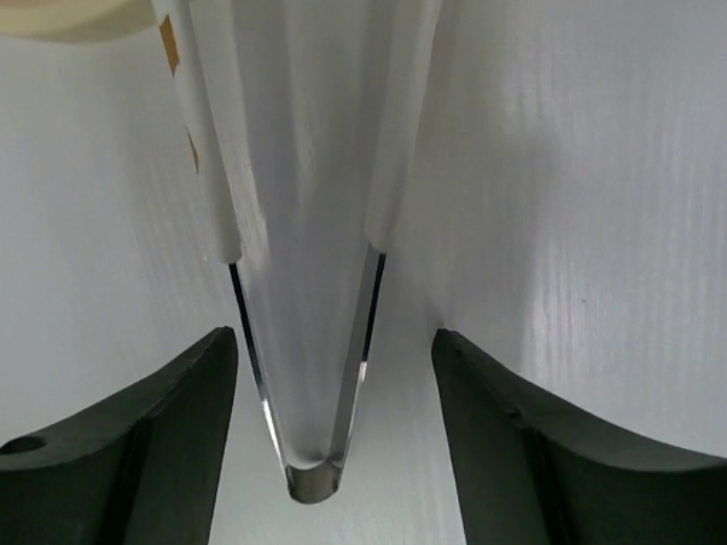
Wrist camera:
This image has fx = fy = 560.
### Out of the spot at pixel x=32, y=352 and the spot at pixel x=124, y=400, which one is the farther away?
The spot at pixel x=32, y=352 is further away.

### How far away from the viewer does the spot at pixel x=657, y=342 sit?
Looks like 145 mm.

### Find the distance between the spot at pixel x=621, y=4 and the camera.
123 mm from the camera.

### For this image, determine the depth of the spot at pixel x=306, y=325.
Around 157 mm.

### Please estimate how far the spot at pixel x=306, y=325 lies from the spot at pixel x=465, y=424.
About 57 mm, straight-line.

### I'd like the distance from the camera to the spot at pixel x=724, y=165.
About 130 mm.

